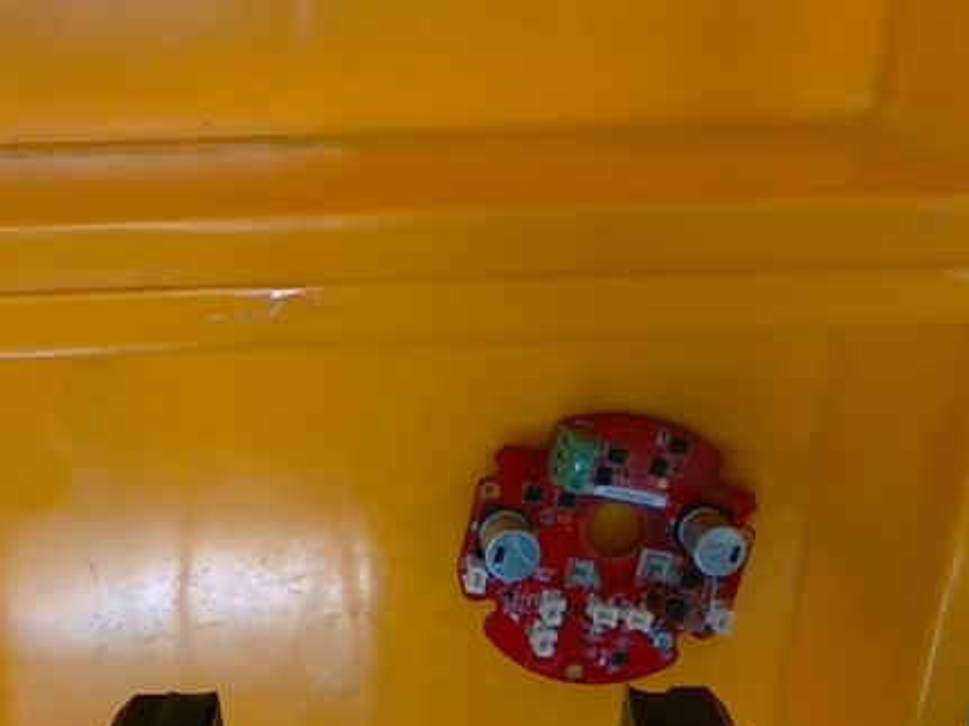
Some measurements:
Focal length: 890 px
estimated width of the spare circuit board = 8.9 centimeters
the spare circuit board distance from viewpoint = 28.0 centimeters
